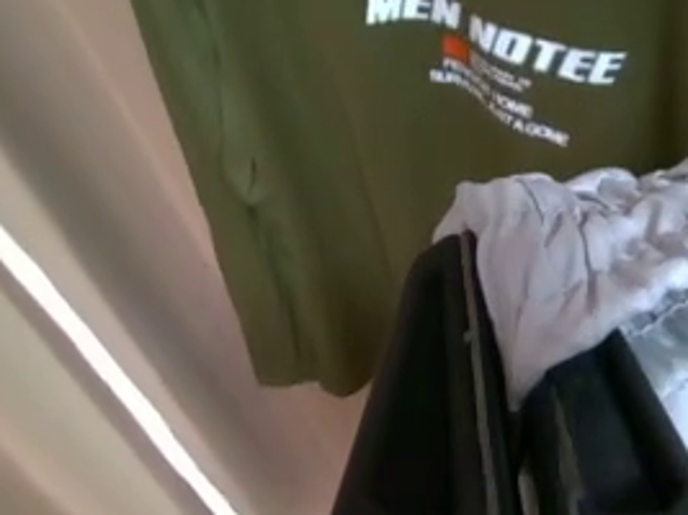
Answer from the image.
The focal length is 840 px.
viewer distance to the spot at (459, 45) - 461 mm.
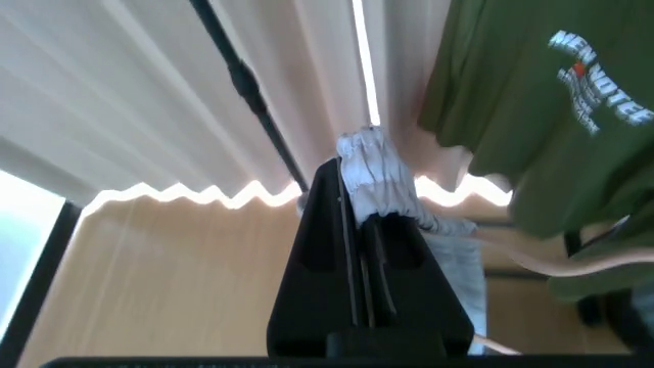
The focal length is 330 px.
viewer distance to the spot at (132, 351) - 1206 mm.
